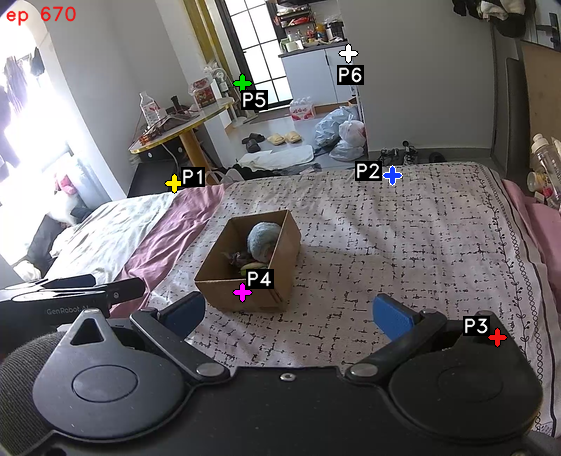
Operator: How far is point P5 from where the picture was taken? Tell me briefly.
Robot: 123.0 inches, roughly.
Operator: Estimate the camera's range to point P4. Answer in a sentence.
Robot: It's about 17.8 inches away.
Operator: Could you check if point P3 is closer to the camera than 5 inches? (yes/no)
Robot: Yes.
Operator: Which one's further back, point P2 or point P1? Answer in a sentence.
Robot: Point P1 sits farther back.
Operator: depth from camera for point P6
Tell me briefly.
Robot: Estimated at 86.5 inches.
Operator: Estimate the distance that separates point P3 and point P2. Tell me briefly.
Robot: ~29.3 inches
